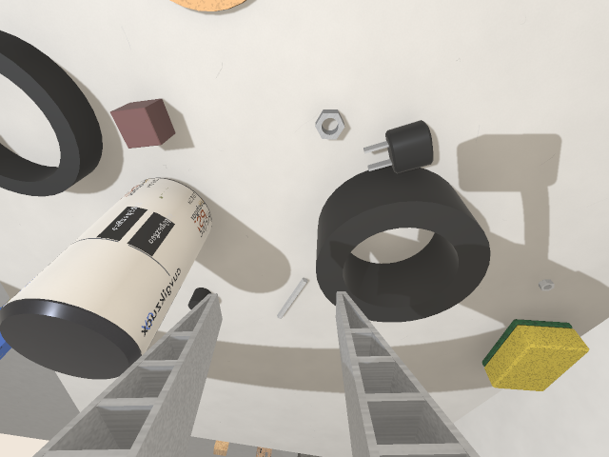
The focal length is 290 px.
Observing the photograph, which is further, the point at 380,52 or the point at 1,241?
the point at 1,241

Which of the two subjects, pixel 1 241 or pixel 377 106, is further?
pixel 1 241

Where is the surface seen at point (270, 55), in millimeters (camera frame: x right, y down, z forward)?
(-19, -99, 166)

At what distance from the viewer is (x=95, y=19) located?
16.1cm

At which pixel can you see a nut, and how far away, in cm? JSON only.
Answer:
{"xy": [333, 132], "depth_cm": 18.4}

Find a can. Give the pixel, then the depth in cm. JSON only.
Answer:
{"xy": [110, 284], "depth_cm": 14.1}

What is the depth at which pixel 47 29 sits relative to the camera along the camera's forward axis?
16.6 cm

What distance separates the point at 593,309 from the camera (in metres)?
0.277

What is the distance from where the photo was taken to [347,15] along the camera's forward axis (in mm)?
153

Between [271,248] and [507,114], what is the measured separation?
0.636 ft

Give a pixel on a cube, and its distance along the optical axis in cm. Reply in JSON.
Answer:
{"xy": [144, 123], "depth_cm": 17.2}

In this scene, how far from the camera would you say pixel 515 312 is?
28.6 cm

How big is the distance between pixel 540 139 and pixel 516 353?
0.702 ft

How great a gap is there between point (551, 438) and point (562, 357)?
36.0 cm

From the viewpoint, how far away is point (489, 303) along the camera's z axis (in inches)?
11.04

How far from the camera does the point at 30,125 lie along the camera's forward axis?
20.1 centimetres

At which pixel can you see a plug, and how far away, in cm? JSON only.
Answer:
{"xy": [405, 148], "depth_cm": 17.0}

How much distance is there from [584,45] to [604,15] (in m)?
0.013

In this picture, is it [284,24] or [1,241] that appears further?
[1,241]

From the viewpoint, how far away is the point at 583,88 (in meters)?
0.166

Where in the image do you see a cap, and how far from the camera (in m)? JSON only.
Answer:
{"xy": [198, 296], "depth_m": 0.284}

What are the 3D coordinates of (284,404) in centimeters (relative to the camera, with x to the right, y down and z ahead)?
(-3.0, 27.2, 44.9)
